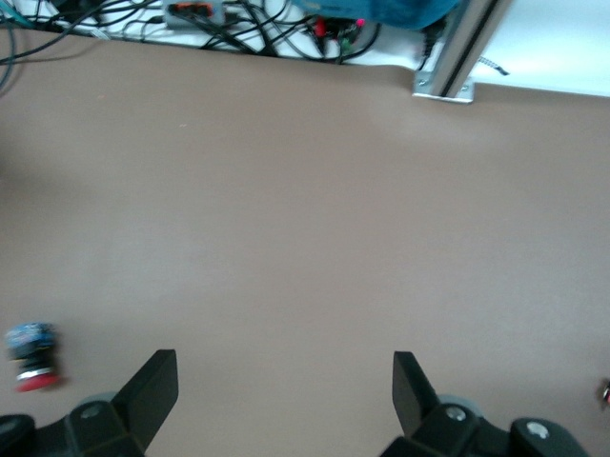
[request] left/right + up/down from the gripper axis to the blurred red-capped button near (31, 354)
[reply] Go 12.7 inches to the left and 4.3 inches down.
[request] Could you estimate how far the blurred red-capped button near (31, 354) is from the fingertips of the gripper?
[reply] That's about 17.1 inches.
